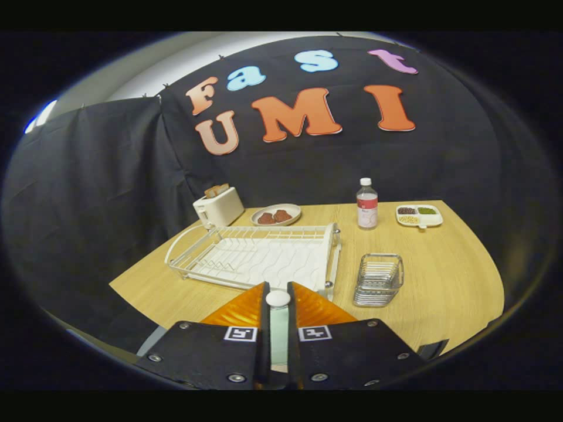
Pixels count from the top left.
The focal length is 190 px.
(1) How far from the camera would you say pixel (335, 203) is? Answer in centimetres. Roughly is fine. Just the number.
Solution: 79
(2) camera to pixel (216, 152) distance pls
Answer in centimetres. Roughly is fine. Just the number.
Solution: 90
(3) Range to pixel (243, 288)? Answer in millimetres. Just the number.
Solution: 393
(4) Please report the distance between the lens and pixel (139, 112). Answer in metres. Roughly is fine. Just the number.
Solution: 0.73
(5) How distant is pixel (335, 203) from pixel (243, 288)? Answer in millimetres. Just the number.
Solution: 555
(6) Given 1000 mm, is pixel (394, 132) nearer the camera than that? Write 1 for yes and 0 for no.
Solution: 1
